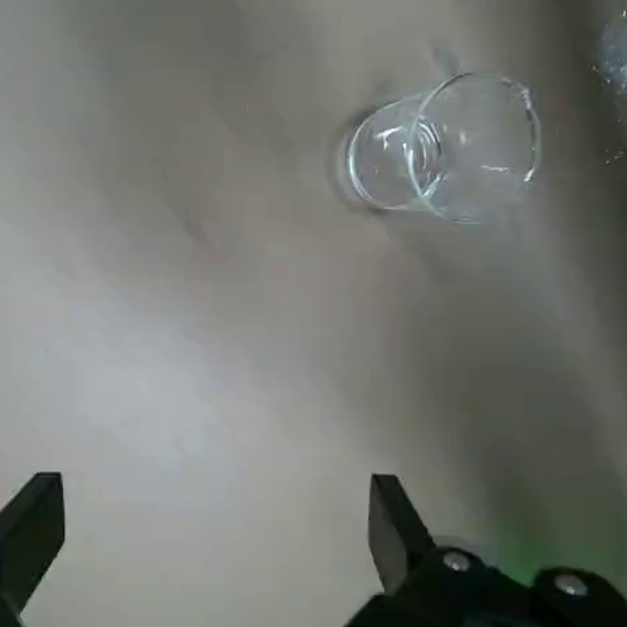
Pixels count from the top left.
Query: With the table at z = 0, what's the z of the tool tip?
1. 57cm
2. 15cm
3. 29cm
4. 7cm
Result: 3.
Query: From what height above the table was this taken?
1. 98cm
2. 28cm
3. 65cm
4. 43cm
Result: 4.
